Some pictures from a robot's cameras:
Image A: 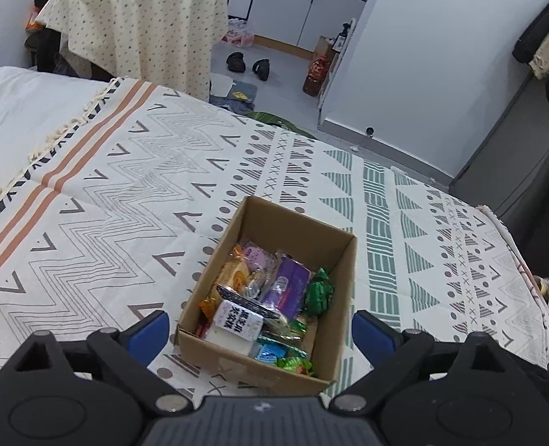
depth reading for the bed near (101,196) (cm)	44
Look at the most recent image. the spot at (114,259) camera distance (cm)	38
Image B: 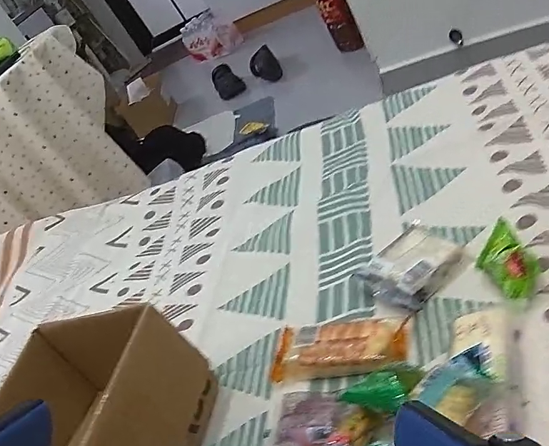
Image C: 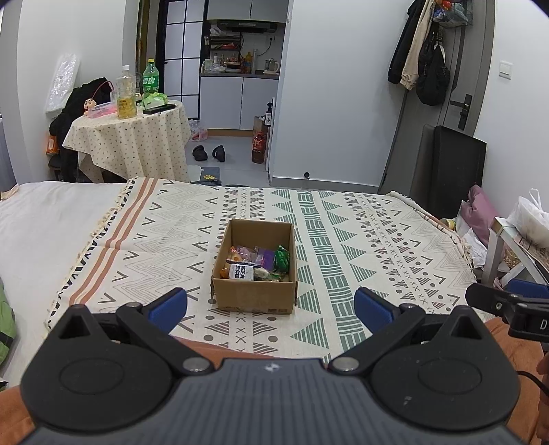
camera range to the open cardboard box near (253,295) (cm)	46
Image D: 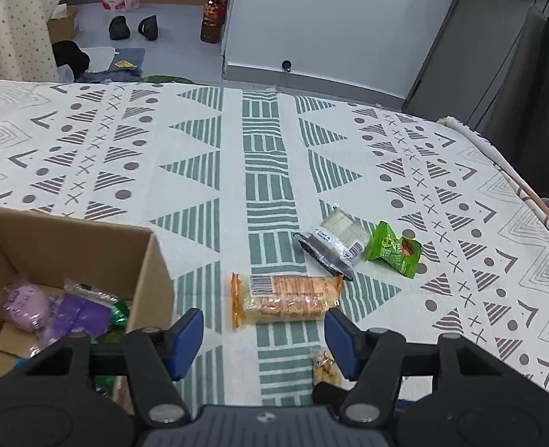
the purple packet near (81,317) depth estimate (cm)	20
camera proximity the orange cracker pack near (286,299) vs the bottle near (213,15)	orange cracker pack
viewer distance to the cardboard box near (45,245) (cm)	20
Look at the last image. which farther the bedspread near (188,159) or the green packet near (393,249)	bedspread
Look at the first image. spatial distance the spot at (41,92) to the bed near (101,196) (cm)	49
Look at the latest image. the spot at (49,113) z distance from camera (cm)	41
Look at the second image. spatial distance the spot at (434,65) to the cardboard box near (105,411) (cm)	150
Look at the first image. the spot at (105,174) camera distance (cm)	48
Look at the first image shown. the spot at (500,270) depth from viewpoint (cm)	59
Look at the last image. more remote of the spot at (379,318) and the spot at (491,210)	spot at (491,210)
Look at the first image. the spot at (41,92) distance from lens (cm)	59
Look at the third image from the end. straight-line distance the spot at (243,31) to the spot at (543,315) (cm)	269
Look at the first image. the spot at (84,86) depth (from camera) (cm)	62
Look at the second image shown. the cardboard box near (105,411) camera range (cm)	31
